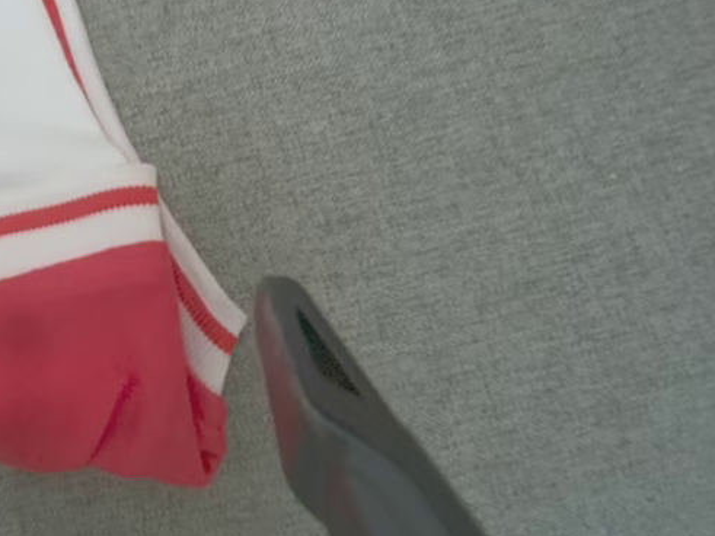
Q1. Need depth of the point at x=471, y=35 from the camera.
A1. 15.6 cm.

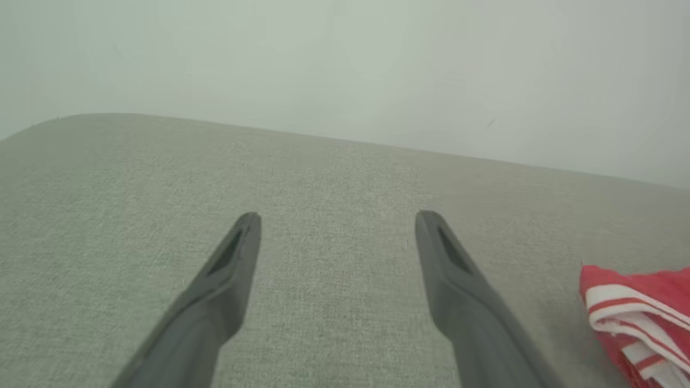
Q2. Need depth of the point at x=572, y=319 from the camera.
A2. 23.0 cm.

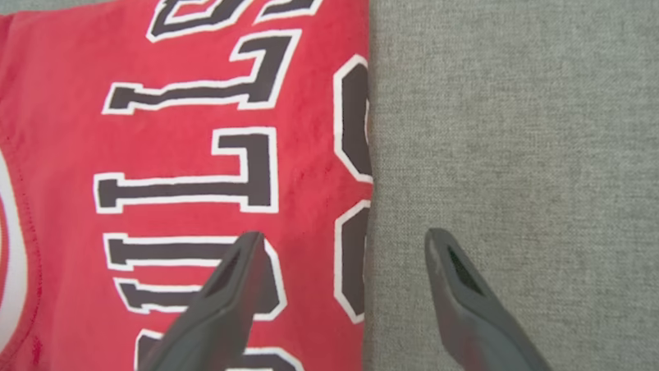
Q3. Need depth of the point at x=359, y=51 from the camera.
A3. 14.5 cm.

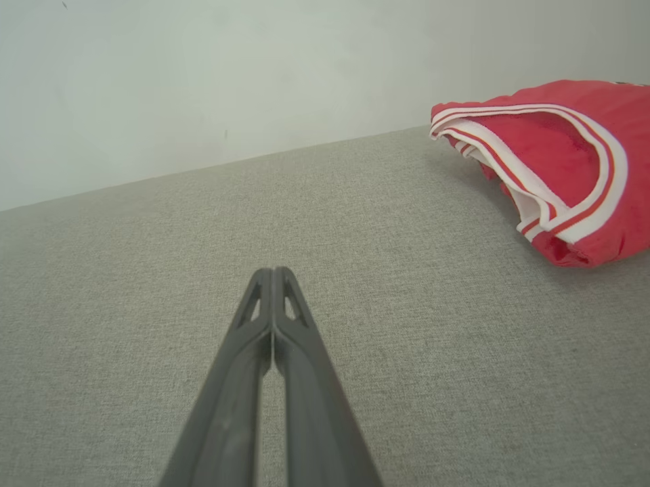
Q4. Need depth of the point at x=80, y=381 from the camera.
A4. 18.3 cm.

